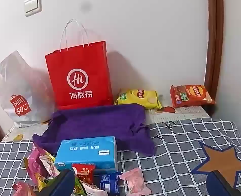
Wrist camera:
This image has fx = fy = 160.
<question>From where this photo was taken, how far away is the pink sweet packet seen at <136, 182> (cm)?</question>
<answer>The depth is 30.8 cm.</answer>
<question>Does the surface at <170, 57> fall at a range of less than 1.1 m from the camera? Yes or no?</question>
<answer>Yes</answer>
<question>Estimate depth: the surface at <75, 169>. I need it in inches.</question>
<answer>Depth: 12.8 in.</answer>
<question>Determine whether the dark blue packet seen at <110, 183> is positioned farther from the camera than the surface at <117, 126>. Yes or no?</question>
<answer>No</answer>
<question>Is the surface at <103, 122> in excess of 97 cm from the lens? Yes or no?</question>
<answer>No</answer>
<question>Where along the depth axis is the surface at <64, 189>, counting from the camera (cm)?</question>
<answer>Roughly 8.5 cm from the viewpoint.</answer>
